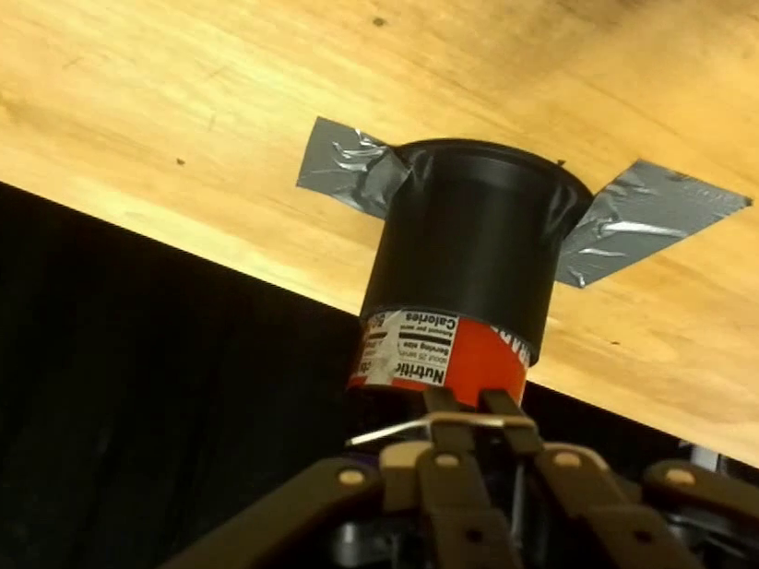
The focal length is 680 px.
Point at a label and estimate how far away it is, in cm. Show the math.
Pixel: (430, 349)
Endpoints: (363, 344), (525, 371)
Size in the image = sqrt((525 - 363)^2 + (371 - 344)^2) = 164 px
Real size ≈ 6.7 cm
Distance = focal length * real size / size in the image = 680 * 6.7 / 164 = 27.8 cm
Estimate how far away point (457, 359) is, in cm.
25.9
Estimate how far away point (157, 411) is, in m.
0.655
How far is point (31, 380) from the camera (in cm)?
62.3
